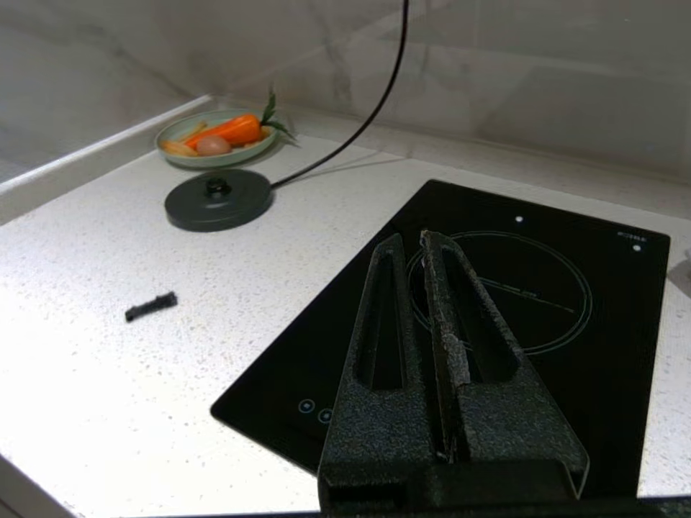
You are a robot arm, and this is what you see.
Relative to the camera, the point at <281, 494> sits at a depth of 0.330 metres.
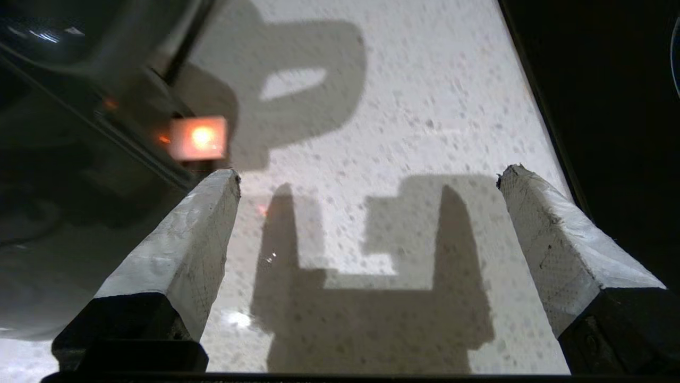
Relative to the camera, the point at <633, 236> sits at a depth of 0.143 metres.
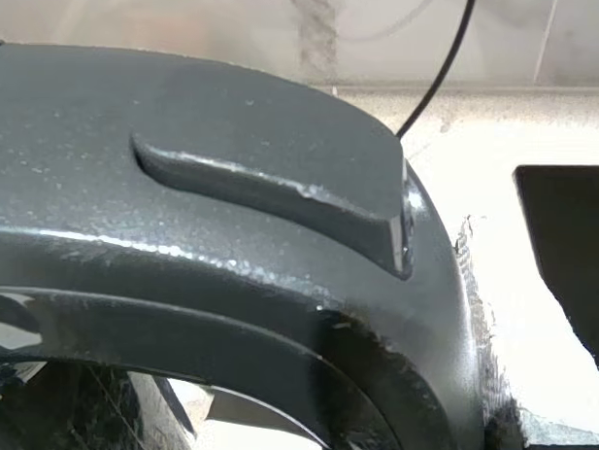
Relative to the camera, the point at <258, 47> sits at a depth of 0.592 metres.
